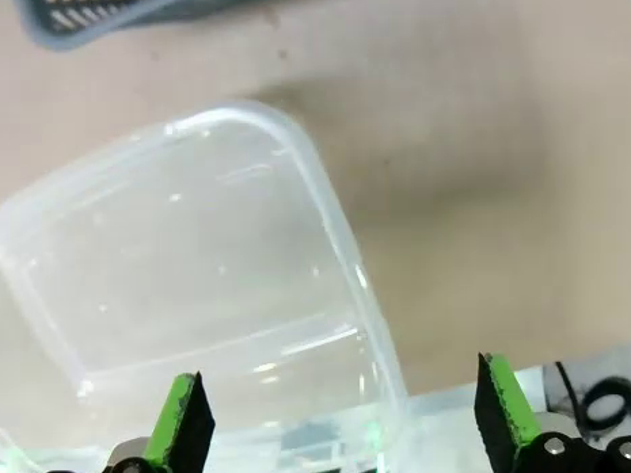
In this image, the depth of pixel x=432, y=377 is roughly 35 cm.
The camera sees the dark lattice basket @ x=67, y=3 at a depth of 19 cm.
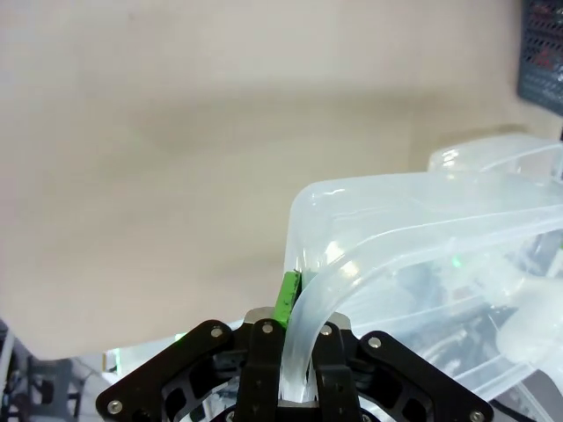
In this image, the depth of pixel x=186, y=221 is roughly 36 cm.
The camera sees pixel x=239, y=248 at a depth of 41 cm.
